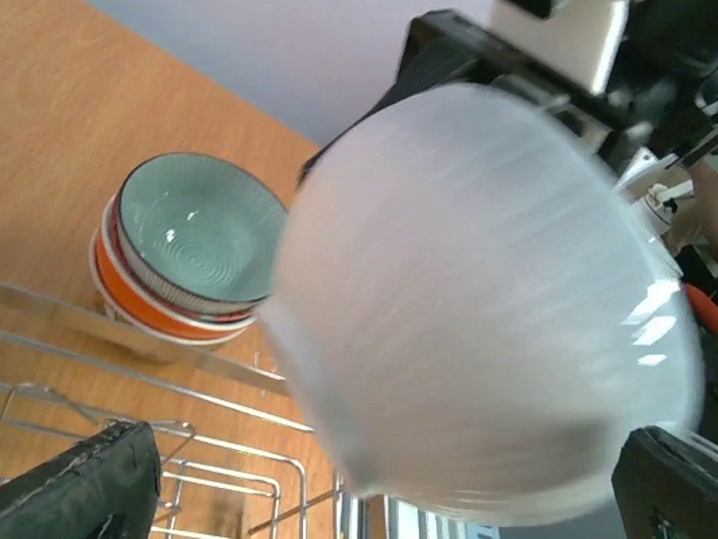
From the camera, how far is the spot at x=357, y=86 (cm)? Around 70.7 cm.
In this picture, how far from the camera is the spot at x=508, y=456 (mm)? It's 98 mm away.
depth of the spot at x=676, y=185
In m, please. It's 1.340 m away.
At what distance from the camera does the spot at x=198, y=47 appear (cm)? It's roughly 66.9 cm from the lens.
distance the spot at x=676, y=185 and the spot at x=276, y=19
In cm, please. About 116.7 cm apart.
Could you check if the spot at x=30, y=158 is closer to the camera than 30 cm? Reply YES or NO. NO
